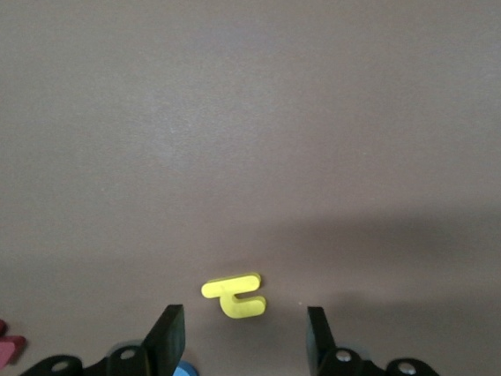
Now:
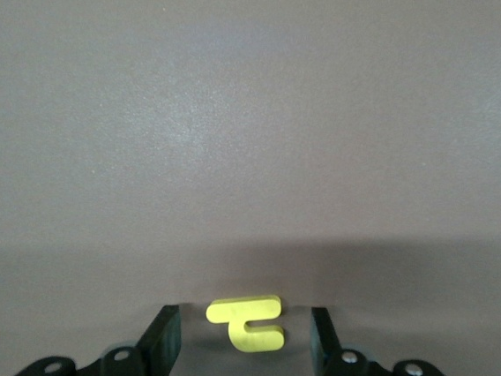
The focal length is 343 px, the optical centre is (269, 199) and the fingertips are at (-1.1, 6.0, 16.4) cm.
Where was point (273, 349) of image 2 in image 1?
[257, 314]
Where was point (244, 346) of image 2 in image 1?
[234, 314]
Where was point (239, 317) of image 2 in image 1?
[228, 292]
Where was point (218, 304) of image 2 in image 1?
[210, 283]
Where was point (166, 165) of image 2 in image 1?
[165, 165]
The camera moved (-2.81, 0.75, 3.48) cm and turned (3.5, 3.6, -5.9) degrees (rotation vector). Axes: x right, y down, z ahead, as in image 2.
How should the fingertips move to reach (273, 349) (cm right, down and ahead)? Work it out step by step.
In image 1: (257, 314)
Lens distortion: small
Corrected for the turn = (257, 314) rotated by (-3.5, -3.6, 5.9) degrees = (222, 335)
Parallax in x = 222 − 273 = -51 px
Pixels from centre = 222 − 269 = -47 px
Depth = (focal length × move right − pixels from centre × move ahead) ÷ parallax = (343 × (-2.81) − (-47) × 3.48) ÷ (-51) = (-963.83 − (-163.56)) ÷ (-51) = -800.27 ÷ (-51) = 15.7 cm
Right of the camera = (x − centre x) × depth ÷ focal length = (273 − 269) × 15.7 ÷ 343 = 0.2 cm
Down from the camera = (y − centre y) × depth ÷ focal length = (349 − 199) × 15.7 ÷ 343 = 6.9 cm
From the fingertips = (right, down, depth) − fingertips = (0.2, 6.9, 15.7) − (-1.1, 6.0, 16.4) = (1.3, 0.9, -0.7) cm
Would closing now pinch that exact spot? yes
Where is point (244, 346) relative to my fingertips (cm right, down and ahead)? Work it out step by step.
In image 1: (234, 314)
Lens distortion: small
Corrected for the turn = (234, 314) rotated by (-3.5, -3.6, 5.9) degrees = (198, 334)
Parallax in x = 198 − 244 = -46 px
Pixels from centre = 198 − 269 = -71 px
Depth = (focal length × move right − pixels from centre × move ahead) ÷ parallax = (343 × (-2.81) − (-71) × 3.48) ÷ (-46) = (-963.83 − (-247.08)) ÷ (-46) = -716.75 ÷ (-46) = 15.6 cm
Right of the camera = (x − centre x) × depth ÷ focal length = (244 − 269) × 15.6 ÷ 343 = -1.1 cm
Down from the camera = (y − centre y) × depth ÷ focal length = (346 − 199) × 15.6 ÷ 343 = 6.7 cm
From the fingertips = (right, down, depth) − fingertips = (-1.1, 6.7, 15.6) − (-1.1, 6.0, 16.4) = (0.0, 0.7, -0.8) cm
Would closing now pinch that exact spot? yes
